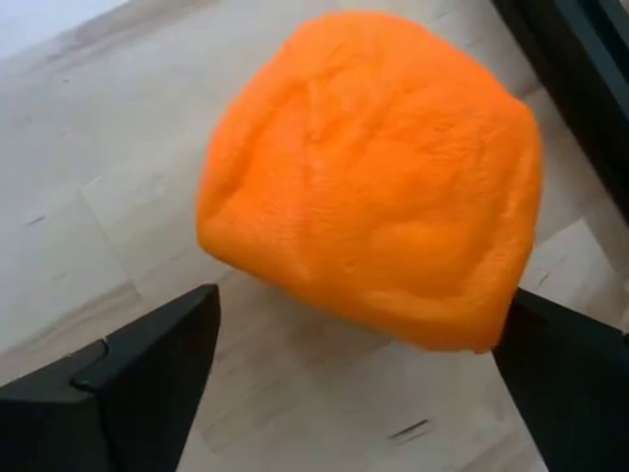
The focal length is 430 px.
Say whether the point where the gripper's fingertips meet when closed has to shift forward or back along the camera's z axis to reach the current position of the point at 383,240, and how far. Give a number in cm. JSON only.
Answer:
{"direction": "back", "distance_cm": 3.0}

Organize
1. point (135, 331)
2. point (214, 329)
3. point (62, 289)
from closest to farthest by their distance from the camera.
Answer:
point (135, 331)
point (214, 329)
point (62, 289)

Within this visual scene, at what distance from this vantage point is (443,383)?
134 millimetres

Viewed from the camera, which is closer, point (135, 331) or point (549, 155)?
point (135, 331)

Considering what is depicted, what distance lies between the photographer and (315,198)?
0.08m

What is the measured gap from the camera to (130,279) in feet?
0.42

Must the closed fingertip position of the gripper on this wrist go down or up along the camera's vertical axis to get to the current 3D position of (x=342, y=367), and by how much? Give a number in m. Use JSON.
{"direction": "down", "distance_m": 0.023}

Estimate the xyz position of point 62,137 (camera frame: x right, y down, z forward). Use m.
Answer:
(-0.076, -0.030, 0.128)

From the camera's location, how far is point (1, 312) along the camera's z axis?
0.12 metres

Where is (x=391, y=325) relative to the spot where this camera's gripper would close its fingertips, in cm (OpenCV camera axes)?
(0.2, -0.1, -2.9)

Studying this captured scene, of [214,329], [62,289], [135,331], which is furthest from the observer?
[62,289]

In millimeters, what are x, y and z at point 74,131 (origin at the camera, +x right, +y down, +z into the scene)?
(-72, -31, 129)

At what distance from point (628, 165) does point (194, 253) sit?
139 millimetres

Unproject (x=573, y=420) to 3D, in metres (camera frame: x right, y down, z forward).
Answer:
(0.046, 0.033, 0.075)

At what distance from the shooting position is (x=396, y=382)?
13.3 centimetres

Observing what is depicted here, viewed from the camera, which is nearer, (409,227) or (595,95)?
(409,227)

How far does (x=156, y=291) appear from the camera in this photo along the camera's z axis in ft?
0.42

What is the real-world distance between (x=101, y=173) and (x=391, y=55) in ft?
0.30

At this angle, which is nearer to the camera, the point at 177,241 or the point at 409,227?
the point at 409,227

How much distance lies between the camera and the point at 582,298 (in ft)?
0.46

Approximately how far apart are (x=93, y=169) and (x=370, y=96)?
90 mm

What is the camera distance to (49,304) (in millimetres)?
126

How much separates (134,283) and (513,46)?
14.6 cm

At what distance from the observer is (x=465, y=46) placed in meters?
0.14

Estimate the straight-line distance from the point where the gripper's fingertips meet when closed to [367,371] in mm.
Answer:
34

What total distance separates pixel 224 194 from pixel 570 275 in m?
0.12
